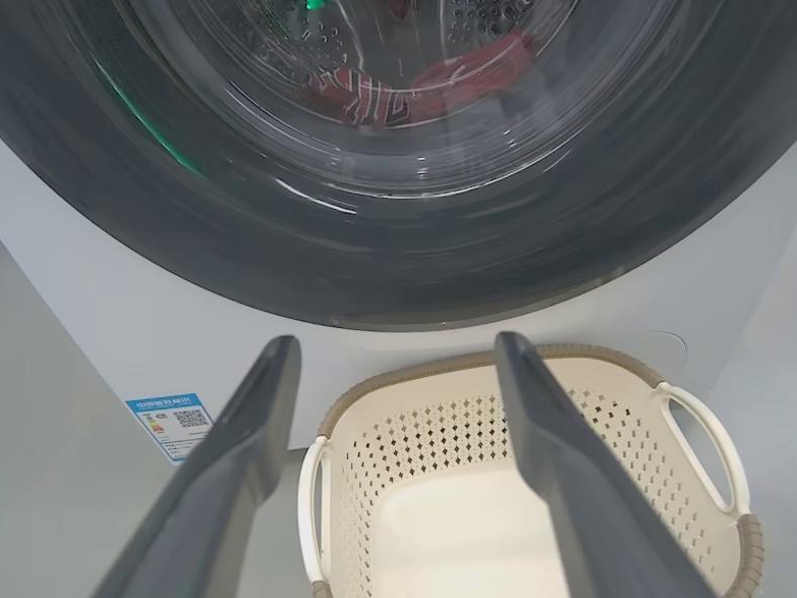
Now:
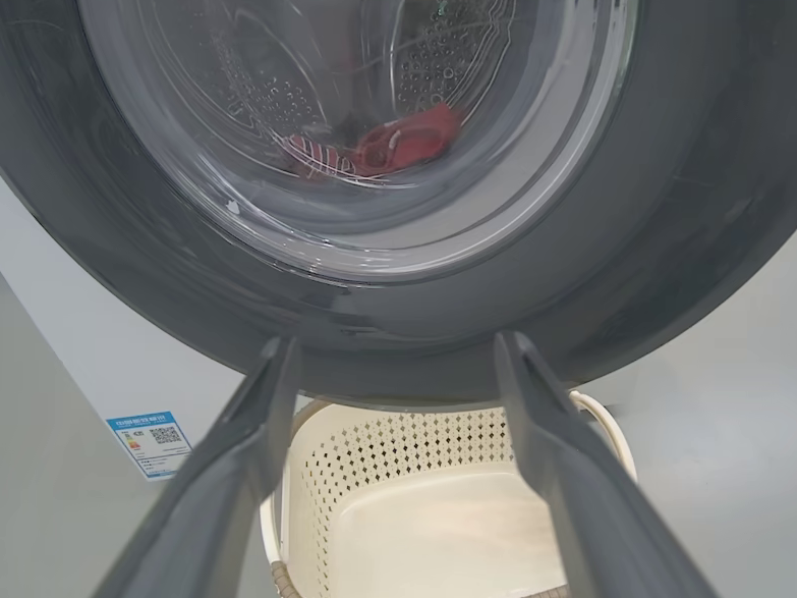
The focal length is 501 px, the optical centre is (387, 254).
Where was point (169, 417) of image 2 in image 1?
[194, 399]
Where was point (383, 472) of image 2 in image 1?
[430, 463]
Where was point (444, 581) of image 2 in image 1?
[501, 588]
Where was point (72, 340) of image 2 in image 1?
[84, 315]
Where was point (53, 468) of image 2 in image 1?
[74, 446]
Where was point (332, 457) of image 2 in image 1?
[375, 447]
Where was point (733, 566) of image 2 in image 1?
out of view
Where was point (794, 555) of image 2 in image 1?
out of view
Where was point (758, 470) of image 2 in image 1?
out of view
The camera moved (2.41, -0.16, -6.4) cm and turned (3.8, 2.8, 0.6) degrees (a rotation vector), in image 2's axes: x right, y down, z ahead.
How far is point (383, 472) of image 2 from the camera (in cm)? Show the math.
Same point in image 1: (430, 463)
Lens distortion: small
Without the rotation = (430, 463) rotated by (-3.8, -2.8, -0.6) degrees = (409, 502)
Parallax in y = 502 - 472 = 30 px
Pixels from centre = 502 - 254 = 248 px
Depth = (focal length * move down - pixels from centre * move ahead) / parallax = (501 * (-0.16) - 248 * (-6.4)) / 30 = (-80.16 - (-1587.2)) / 30 = 1507.04 / 30 = 50.2 cm
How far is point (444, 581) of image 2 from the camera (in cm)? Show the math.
Same point in image 1: (501, 588)
Lens distortion: small
Without the rotation = (501, 588) rotated by (-3.8, -2.8, -0.6) degrees = (484, 633)
Parallax in y = 633 - 581 = 52 px
Pixels from centre = 633 - 254 = 379 px
Depth = (focal length * move down - pixels from centre * move ahead) / parallax = (501 * (-0.16) - 379 * (-6.4)) / 52 = (-80.16 - (-2425.6)) / 52 = 2345.44 / 52 = 45.1 cm
